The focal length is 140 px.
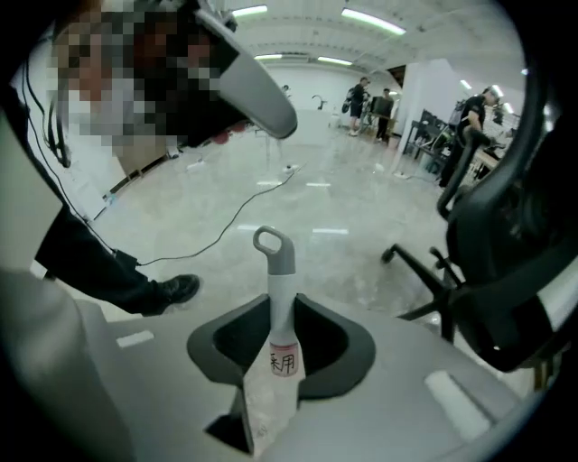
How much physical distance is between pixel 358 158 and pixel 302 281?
2.035 metres

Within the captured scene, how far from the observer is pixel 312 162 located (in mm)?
1521

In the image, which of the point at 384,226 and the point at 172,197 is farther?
the point at 172,197

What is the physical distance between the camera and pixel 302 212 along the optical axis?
871 mm

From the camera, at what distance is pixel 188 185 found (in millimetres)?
1144

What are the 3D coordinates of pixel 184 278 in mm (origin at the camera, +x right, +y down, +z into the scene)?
(-425, 215, 477)

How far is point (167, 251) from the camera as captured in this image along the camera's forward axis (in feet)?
2.041

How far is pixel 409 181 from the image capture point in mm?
1355

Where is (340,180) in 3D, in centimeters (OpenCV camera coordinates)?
(52.0, -44.2, 120.7)

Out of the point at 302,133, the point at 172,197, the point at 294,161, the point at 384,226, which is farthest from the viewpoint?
the point at 302,133

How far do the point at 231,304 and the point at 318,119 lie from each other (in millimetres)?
2596

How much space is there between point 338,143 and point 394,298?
292.7cm

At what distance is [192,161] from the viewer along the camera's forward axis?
1.695 m

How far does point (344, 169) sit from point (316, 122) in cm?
116.7

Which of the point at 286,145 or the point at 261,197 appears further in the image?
the point at 286,145

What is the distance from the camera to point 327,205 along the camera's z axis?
93.4cm

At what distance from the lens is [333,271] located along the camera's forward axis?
1.937 feet

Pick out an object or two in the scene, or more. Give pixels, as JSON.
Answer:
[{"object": "broom", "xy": [282, 307]}]
